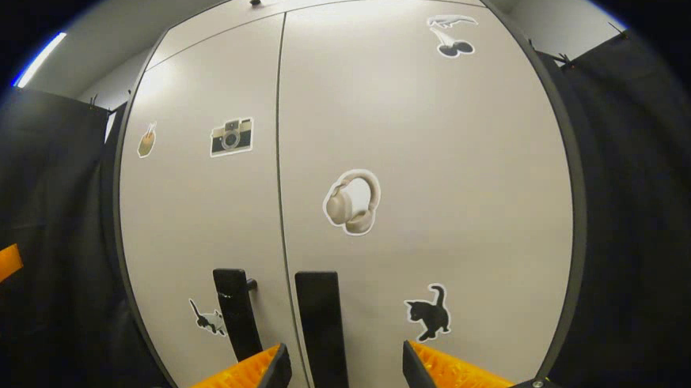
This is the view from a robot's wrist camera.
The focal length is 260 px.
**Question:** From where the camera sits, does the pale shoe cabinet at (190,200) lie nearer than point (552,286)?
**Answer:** No.

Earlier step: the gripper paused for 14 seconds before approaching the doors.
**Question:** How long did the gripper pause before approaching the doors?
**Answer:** 14 seconds

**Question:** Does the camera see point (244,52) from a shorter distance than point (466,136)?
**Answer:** No.

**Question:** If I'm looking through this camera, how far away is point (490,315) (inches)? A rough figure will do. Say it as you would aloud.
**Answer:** Seven inches.

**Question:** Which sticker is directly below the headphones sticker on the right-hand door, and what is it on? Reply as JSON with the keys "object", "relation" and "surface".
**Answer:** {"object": "black cat sticker", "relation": "on", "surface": "right-hand cabinet door"}

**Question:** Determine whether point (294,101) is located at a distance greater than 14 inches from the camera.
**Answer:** No.

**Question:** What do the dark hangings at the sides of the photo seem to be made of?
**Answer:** They seem to be made of black fabric.

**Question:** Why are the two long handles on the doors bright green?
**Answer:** The long handles on the doors aren't green; they are black.

